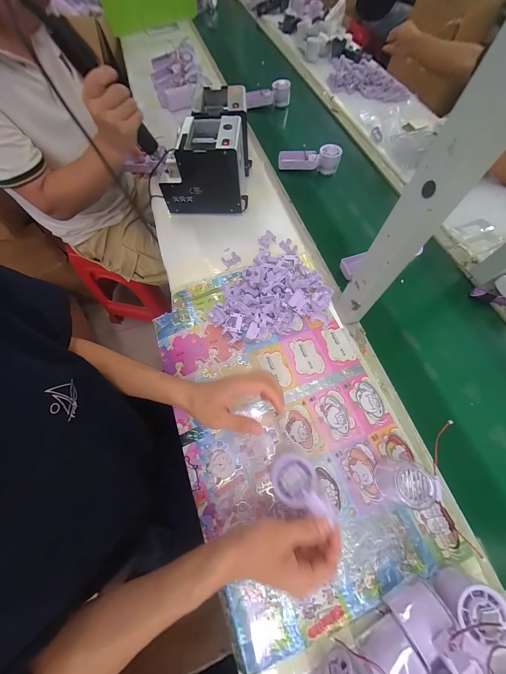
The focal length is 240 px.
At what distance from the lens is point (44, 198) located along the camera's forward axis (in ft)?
1.844

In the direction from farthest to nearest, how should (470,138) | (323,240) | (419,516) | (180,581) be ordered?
1. (323,240)
2. (419,516)
3. (180,581)
4. (470,138)

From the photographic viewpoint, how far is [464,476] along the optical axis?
0.406 m

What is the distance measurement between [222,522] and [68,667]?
18.1 centimetres

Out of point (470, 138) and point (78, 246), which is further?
point (78, 246)

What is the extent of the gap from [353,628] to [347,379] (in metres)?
0.316

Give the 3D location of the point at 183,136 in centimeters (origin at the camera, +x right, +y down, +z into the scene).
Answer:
(-15.0, -43.2, 51.2)

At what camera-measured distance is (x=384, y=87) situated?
32.48 inches

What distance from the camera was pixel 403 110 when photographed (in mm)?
724

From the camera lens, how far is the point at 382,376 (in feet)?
1.416

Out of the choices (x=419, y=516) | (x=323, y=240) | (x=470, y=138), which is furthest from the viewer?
(x=323, y=240)

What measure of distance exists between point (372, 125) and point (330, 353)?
81.4 cm

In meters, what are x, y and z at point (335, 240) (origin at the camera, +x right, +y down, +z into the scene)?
(0.242, -0.283, 0.694)

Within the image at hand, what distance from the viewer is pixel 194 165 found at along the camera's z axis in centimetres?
51.0

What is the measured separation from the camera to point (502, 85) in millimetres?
171

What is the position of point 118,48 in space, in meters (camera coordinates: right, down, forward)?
(-0.659, -1.414, 1.164)

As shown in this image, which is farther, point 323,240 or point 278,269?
point 323,240

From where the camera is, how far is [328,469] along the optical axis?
36.8 cm

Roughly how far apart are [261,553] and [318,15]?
74.16 inches

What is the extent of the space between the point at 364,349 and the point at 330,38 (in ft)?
4.161

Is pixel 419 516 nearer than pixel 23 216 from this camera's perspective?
Yes

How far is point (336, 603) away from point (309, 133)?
135.9 centimetres

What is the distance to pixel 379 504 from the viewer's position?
13.69 inches
